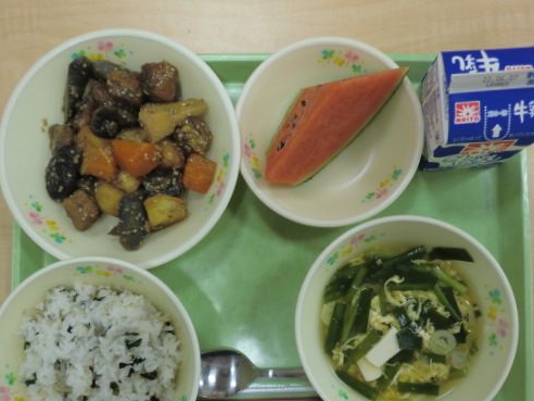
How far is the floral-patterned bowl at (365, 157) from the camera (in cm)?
35.9
